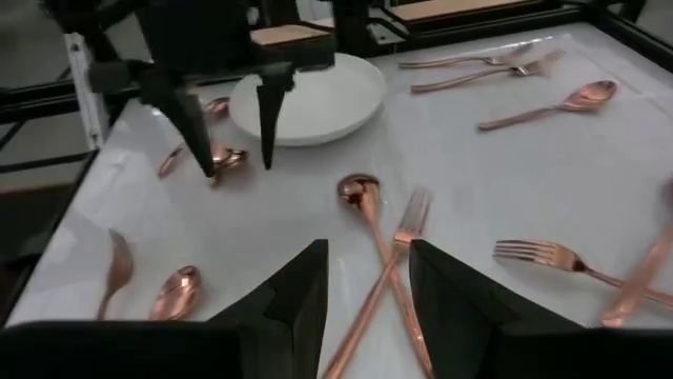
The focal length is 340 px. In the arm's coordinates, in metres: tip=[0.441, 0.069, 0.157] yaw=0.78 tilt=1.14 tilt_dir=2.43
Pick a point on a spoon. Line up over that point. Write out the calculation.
Spoon: pixel (181, 288)
Spot straight below the gripper: below the picture
Gap right in the picture ~ -0.159 m
Gap up in the picture ~ 0.068 m
Picture right, in the arm's axes = (cos(yaw), sin(yaw)) = (cos(0.78), sin(0.78)) = (0.711, 0.703)
Picture up, in the arm's axes = (-sin(yaw), cos(yaw)) = (-0.703, 0.711)
Move = gap right * picture right + gap up * picture up = -0.159 * (0.711, 0.703) + 0.068 * (-0.703, 0.711) = (-0.161, -0.063) m
New position = tip + move = (0.441, 0.069) + (-0.161, -0.063) = (0.280, 0.006) m
Length of the move = sqrt((-0.161)**2 + (-0.063)**2) = 0.173 m
Lined up before moving (within 0.02 m)? 0.173 >= 0.02, so no
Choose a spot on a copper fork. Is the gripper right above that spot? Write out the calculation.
Copper fork: pixel (412, 224)
Spot straight below the gripper: below the picture
Gap right in the picture ~ 0.030 m
Gap up in the picture ~ 0.127 m
Picture right, in the arm's axes = (cos(yaw), sin(yaw)) = (cos(0.78), sin(0.78)) = (0.711, 0.703)
Picture up, in the arm's axes = (-sin(yaw), cos(yaw)) = (-0.703, 0.711)
Move = gap right * picture right + gap up * picture up = 0.030 * (0.711, 0.703) + 0.127 * (-0.703, 0.711) = (-0.068, 0.111) m
New position = tip + move = (0.441, 0.069) + (-0.068, 0.111) = (0.373, 0.180) m
Length of the move = sqrt((-0.068)**2 + 0.111**2) = 0.130 m
Lined up (within 0.02 m)? 0.130 >= 0.02, so no
